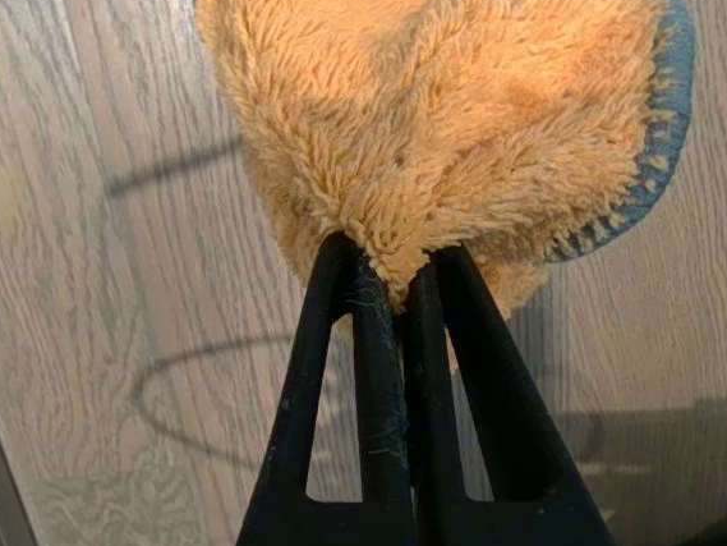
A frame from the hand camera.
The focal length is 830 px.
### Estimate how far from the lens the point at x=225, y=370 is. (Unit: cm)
From the lens, the point at x=225, y=370 is about 51.7 cm away.

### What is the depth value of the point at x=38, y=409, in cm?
The depth of the point at x=38, y=409 is 52.4 cm.

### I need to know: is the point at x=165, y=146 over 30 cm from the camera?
yes

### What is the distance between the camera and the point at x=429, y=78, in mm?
The camera sees the point at x=429, y=78 at a depth of 130 mm.

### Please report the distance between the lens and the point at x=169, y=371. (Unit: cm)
The camera sees the point at x=169, y=371 at a depth of 51.6 cm.

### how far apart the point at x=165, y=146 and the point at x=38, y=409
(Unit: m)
Measured in 3D, the distance from the point at x=165, y=146 to the point at x=38, y=409 is 0.197 m.

